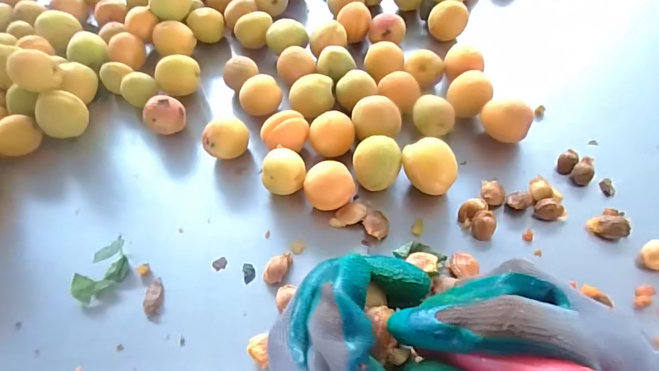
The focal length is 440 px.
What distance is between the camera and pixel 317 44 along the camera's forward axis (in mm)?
475

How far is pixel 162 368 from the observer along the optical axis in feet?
1.061

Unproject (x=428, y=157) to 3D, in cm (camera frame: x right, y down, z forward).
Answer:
(8.5, -2.4, 37.5)

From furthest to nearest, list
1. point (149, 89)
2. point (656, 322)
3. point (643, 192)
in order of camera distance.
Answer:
1. point (149, 89)
2. point (643, 192)
3. point (656, 322)

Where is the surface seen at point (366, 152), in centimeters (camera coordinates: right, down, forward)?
(3.2, -2.9, 38.4)

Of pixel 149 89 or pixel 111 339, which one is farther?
pixel 149 89

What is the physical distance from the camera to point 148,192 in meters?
0.424

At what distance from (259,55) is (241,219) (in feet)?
0.792

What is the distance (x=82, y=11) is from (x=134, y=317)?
1.352 feet

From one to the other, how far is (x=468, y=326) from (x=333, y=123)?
0.265 metres

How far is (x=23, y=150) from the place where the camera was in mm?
440

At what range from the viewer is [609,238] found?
367 mm

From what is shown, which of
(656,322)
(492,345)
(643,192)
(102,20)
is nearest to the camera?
(492,345)

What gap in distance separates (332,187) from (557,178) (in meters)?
0.214

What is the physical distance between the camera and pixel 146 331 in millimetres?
344

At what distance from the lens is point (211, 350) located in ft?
1.083

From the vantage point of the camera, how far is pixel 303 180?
38.4cm

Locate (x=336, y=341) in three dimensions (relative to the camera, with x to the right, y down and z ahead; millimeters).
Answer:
(3, 66, 184)

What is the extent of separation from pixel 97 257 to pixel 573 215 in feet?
1.374

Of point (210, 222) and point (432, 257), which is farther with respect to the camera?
point (210, 222)

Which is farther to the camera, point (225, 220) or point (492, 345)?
point (225, 220)

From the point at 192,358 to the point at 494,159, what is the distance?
32.7 cm

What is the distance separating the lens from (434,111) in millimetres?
412
